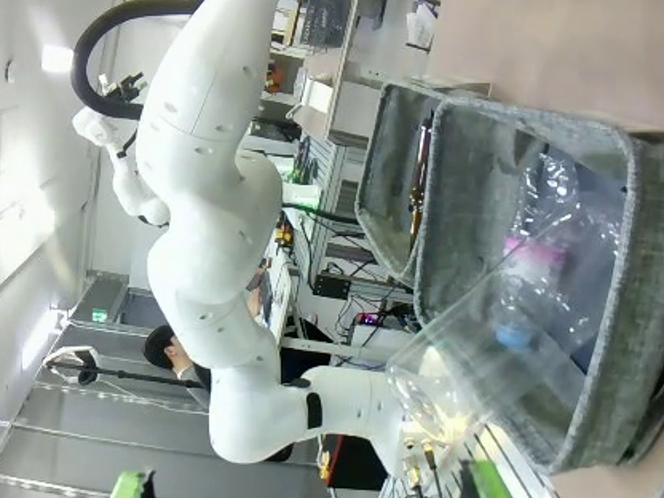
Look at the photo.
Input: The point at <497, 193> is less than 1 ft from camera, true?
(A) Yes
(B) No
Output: B
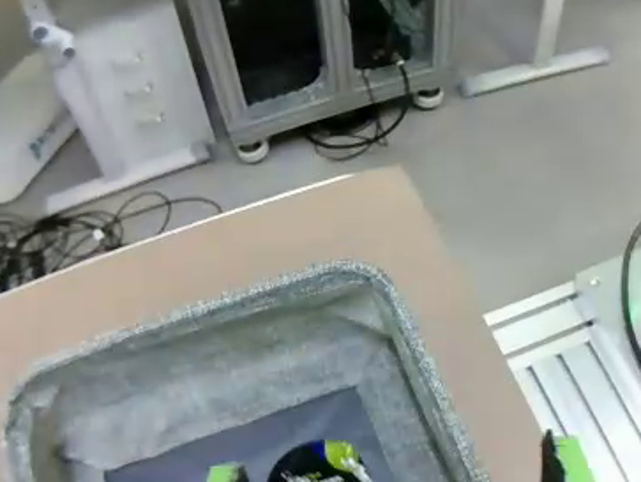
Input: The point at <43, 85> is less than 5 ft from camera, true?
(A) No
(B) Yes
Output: A
